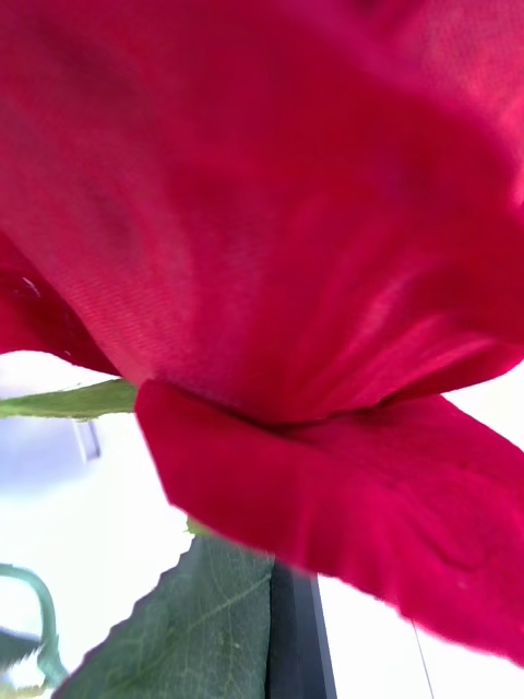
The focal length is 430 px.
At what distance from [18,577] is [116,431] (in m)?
0.060

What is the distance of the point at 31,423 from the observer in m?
0.156

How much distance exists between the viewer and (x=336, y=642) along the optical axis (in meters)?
0.182

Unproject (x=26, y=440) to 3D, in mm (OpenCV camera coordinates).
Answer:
(-84, 33, 155)

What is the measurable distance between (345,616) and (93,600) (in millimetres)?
104

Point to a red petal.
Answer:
(284,240)

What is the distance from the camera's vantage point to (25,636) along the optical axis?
0.151 meters

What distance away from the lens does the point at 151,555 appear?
0.538ft

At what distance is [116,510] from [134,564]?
0.022 m

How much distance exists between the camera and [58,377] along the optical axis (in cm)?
16.0

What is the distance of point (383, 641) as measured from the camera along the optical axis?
18.7cm

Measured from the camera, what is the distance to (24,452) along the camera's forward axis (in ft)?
0.508

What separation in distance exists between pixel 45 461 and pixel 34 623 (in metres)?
0.058

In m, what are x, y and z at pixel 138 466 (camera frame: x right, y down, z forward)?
(-0.046, 0.045, 0.165)

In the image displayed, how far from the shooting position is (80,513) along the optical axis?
15.9 centimetres
